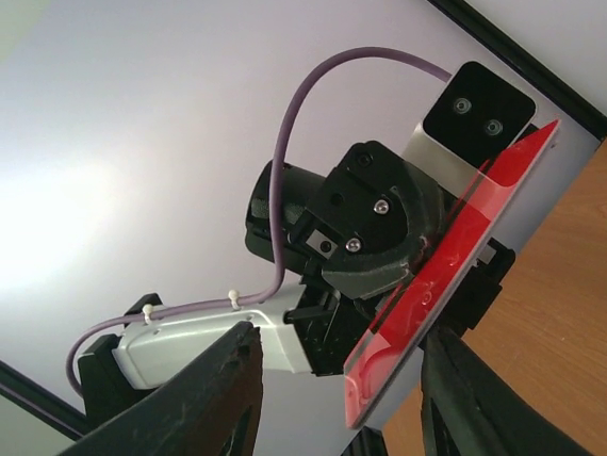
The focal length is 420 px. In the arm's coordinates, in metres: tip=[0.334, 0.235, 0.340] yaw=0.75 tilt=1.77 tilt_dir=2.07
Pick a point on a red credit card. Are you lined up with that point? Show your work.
Red credit card: at (410, 311)
Where the gripper would land if lowered straight down: (381, 366)
Gap right in the image ≈ 0.012 m
Gap up in the image ≈ 0.012 m
Image right, in the arm's axes = (cos(yaw), sin(yaw)) = (cos(0.75), sin(0.75)) = (0.732, 0.682)
Image up, in the arm's axes = (-sin(yaw), cos(yaw)) = (-0.682, 0.732)
Move = gap right × image right + gap up × image up = 0.012 × (0.732, 0.682) + 0.012 × (-0.682, 0.732) = (0.001, 0.017) m
Goal = tip + move = (0.334, 0.235) + (0.001, 0.017) = (0.335, 0.252) m
Distance to move = √(0.001² + 0.017²) = 0.017 m
Lined up (within 0.02 m)? 0.017 < 0.02, so yes
